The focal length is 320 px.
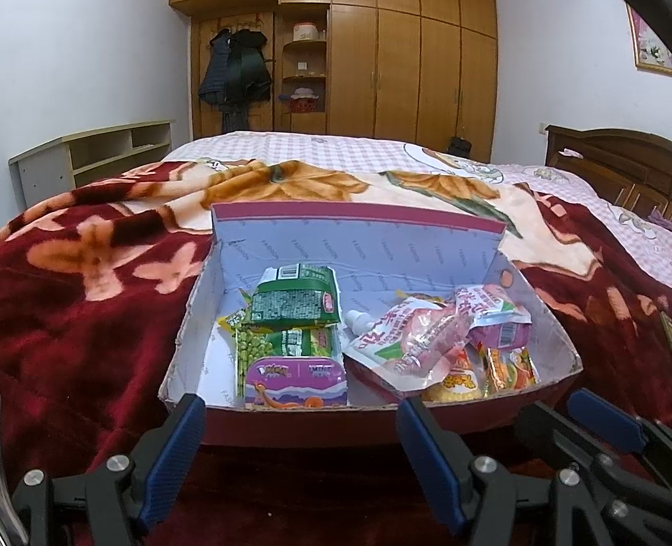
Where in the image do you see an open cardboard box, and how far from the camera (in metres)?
[354,252], 0.291 metres

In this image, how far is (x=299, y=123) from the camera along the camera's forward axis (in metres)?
2.812

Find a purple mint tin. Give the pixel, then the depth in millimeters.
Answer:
(295, 381), 170 millimeters

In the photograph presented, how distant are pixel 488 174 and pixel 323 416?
0.980 m

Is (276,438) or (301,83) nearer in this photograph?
(276,438)

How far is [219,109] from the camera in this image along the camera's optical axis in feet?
9.577

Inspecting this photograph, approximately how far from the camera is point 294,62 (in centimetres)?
273.1

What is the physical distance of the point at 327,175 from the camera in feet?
2.239

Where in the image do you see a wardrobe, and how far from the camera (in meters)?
(416,55), 2.331 meters

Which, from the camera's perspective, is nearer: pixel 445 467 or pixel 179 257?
pixel 445 467

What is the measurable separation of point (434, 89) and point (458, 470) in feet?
10.285

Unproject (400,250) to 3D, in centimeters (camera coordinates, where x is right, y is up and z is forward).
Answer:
(6.0, 2.2, 29.5)

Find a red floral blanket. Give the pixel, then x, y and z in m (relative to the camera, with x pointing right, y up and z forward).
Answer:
[54,314], at (-0.261, -0.029, 0.208)

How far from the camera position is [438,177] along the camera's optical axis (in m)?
0.754

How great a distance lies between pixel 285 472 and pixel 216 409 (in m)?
0.061

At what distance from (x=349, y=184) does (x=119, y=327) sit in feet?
1.773

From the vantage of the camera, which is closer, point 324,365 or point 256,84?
point 324,365

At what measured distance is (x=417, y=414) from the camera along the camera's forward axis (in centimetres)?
9.9

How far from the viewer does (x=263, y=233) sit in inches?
10.59

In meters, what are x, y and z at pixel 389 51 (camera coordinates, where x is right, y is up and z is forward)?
(0.535, 2.000, 2.316)

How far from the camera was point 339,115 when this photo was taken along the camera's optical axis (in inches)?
102.52

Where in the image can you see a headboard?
[639, 169]

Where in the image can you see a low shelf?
(95, 159)
